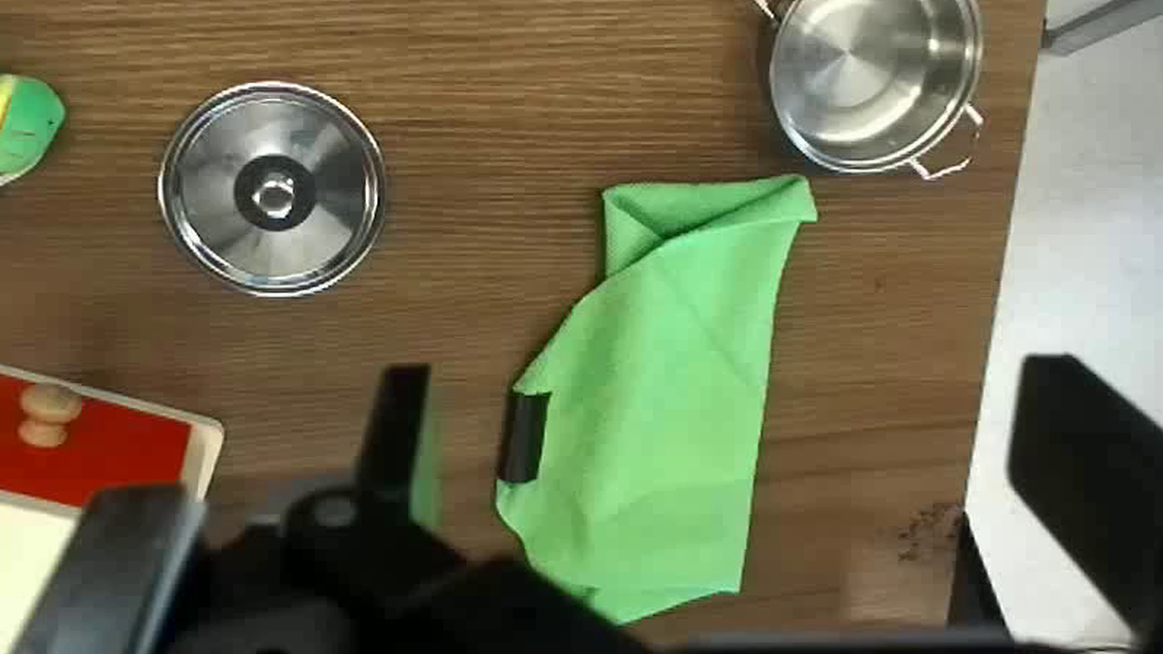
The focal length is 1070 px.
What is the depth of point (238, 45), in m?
0.445
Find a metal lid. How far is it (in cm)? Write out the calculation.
Location: (273, 169)
Edge pixels: (178, 129), (371, 245)
Span in pixels = √((371 − 178)² + (245 − 129)²) = 225 px
True span ≈ 9.3 cm
Distance from the camera = focal length × true span / span in pixels = 1070 × 9.3 / 225 = 44.2 cm
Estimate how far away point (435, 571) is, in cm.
10.0
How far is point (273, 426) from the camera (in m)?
0.509
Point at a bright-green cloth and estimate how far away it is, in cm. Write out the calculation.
Location: (628, 516)
Edge pixels: (532, 362), (763, 410)
Span in pixels = √((763 − 532)² + (410 − 362)²) = 236 px
True span ≈ 12.0 cm
Distance from the camera = focal length × true span / span in pixels = 1070 × 12.0 / 236 = 54.4 cm
